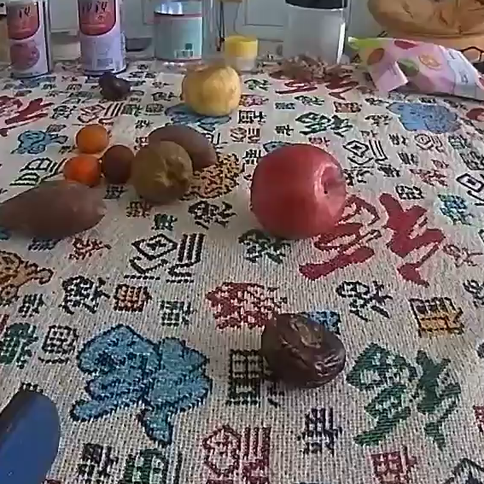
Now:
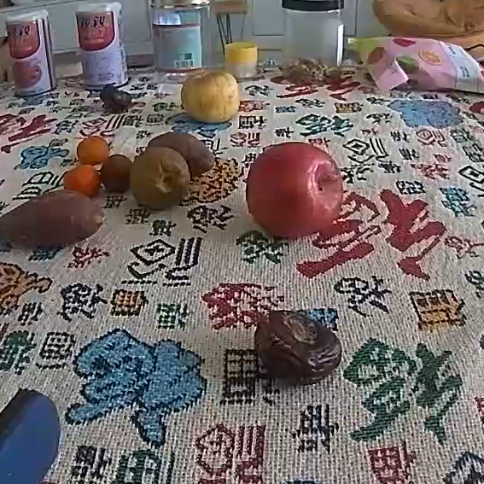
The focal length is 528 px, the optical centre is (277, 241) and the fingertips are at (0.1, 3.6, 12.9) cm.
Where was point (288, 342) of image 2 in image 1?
[296, 346]
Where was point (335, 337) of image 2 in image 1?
[338, 341]
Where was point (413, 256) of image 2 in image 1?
[412, 262]
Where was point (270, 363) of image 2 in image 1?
[275, 365]
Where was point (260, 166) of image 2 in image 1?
[266, 166]
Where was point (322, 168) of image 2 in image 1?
[328, 171]
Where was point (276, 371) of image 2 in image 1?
[281, 373]
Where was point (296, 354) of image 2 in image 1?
[304, 358]
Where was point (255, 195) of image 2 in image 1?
[260, 194]
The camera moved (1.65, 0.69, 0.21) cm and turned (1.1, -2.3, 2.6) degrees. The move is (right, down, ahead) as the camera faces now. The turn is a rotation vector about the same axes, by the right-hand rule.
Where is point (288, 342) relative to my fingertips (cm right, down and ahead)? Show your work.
In image 1: (296, 346)
Lens distortion: small
With the camera's turn undone = (296, 346) rotated by (-1.1, 2.3, -2.6) degrees = (322, 355)
Parallax in x = 322 - 288 = 34 px
Pixels from centre = 322 - 277 = 45 px
Depth = (focal length · move right - pixels from centre · move ahead) / parallax = (528 · 1.65 - 45 · 0.21) / 34 = (871.2 - 9.45) / 34 = 861.75 / 34 = 25.3 cm
Right of the camera = (x - centre x) · depth / focal length = (288 - 277) · 25.3 / 528 = 0.5 cm
Down from the camera = (y - centre y) · depth / focal length = (342 - 241) · 25.3 / 528 = 4.8 cm
Offset = (right, down, depth) - fingertips = (0.5, 4.8, 25.3) - (0.1, 3.6, 12.9) = (0.4, 1.2, 12.4) cm
Between the fingers? no
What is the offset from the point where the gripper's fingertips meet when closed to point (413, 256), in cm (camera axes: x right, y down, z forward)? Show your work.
In image 1: (412, 262)
Lens distortion: small
With the camera's turn undone = (412, 262) rotated by (-1.1, 2.3, -2.6) degrees = (436, 266)
Parallax in x = 436 - 413 = 23 px
Pixels from centre = 436 - 277 = 159 px
Depth = (focal length · move right - pixels from centre · move ahead) / parallax = (528 · 1.65 - 159 · 0.21) / 23 = (871.2 - 33.39) / 23 = 837.81 / 23 = 36.4 cm
Right of the camera ≈ 9.6 cm
Down from the camera ≈ 1.0 cm
Offset = (right, down, depth) - fingertips = (9.6, 1.0, 36.4) - (0.1, 3.6, 12.9) = (9.5, -2.6, 23.5) cm
Between the fingers? no
